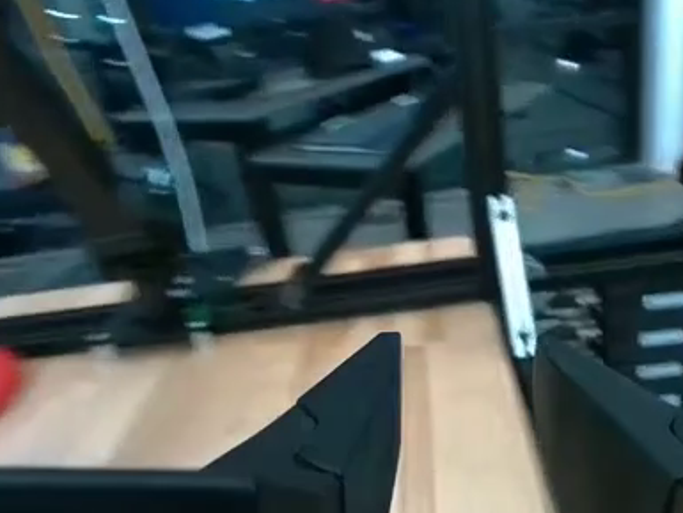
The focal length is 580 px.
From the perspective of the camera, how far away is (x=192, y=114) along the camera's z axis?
1165 millimetres

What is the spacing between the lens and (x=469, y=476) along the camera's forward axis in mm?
381

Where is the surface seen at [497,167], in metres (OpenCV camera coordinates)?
(0.146, -0.083, 0.523)

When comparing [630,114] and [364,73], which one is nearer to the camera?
[364,73]

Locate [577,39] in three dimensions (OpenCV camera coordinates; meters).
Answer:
(1.333, -1.224, 3.097)

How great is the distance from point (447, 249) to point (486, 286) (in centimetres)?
13.9

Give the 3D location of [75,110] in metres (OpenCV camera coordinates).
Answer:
(-0.197, -0.109, 0.455)

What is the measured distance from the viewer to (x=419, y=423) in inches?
17.30

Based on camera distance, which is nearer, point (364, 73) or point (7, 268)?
point (364, 73)

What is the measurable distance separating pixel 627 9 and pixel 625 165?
34.10 inches

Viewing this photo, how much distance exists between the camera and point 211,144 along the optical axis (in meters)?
1.154

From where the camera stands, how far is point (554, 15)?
307.3 cm

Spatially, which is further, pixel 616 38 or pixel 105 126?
pixel 616 38

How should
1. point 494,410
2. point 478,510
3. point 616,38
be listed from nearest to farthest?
1. point 478,510
2. point 494,410
3. point 616,38

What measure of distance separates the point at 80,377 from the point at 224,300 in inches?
6.17

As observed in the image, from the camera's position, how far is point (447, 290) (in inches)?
23.29

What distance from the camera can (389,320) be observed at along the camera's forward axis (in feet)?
1.928

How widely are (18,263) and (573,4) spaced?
3352 mm

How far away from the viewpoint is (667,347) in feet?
1.865

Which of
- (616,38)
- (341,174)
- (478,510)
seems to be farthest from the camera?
(616,38)

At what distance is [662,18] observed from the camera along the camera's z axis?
2.772 metres

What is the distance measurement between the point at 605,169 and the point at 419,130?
3.123 metres

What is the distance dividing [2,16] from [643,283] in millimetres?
566
